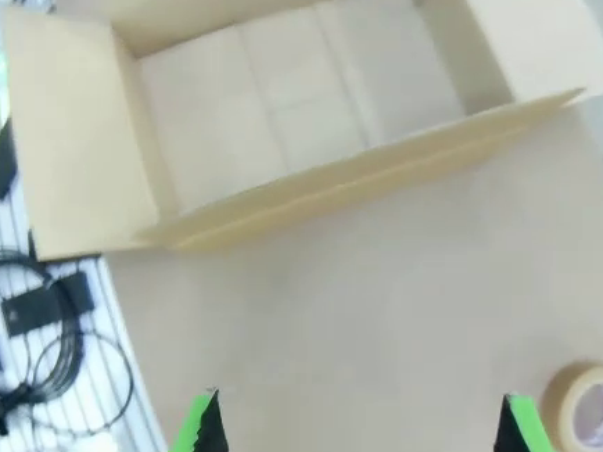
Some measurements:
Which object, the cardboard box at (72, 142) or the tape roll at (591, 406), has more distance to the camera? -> tape roll
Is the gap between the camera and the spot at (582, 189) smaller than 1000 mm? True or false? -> true
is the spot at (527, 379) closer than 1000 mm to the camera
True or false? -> true
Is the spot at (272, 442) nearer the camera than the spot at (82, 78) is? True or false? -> false
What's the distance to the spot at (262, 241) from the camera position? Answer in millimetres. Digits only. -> 525
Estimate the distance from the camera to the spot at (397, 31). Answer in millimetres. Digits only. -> 565
